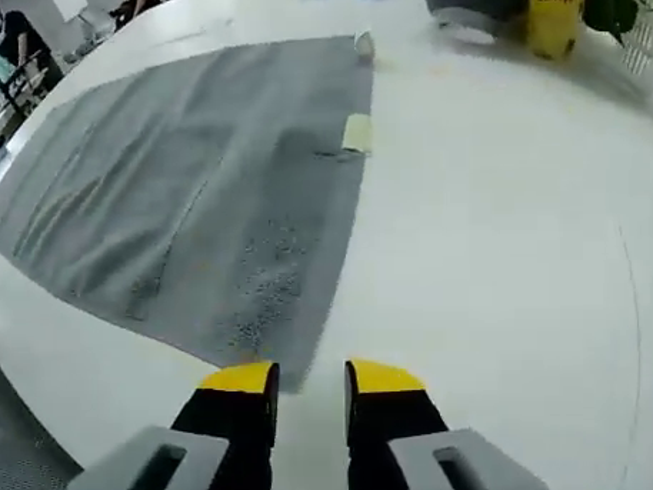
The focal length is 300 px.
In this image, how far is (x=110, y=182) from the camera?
217 mm

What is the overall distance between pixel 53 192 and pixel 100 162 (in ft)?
0.28

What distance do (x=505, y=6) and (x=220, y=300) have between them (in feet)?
1.23

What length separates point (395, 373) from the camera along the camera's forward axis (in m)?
0.10

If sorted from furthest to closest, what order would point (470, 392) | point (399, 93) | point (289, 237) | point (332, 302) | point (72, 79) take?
point (72, 79)
point (399, 93)
point (289, 237)
point (332, 302)
point (470, 392)

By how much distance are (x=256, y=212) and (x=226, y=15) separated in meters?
0.50

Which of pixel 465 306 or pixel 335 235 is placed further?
pixel 335 235

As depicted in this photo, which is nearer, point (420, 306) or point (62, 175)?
point (420, 306)

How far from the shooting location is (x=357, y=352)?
0.13 meters

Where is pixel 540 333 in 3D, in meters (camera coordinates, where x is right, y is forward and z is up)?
(0.107, 0.118, -0.045)

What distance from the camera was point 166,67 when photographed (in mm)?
328

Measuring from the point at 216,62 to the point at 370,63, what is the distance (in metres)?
0.19

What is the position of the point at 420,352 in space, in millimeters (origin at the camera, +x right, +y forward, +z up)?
(43, 127, -49)

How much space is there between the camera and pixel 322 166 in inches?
7.33

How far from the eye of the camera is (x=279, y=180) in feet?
0.61

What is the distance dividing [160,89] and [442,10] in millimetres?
341

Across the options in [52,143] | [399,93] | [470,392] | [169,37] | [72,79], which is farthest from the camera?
[72,79]

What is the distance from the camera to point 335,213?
16.8cm

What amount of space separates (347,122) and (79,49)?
369.2 centimetres

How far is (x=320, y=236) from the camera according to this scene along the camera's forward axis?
0.16 metres

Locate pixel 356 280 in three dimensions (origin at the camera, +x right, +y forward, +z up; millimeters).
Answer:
(15, 148, -18)

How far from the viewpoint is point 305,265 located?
0.16 m
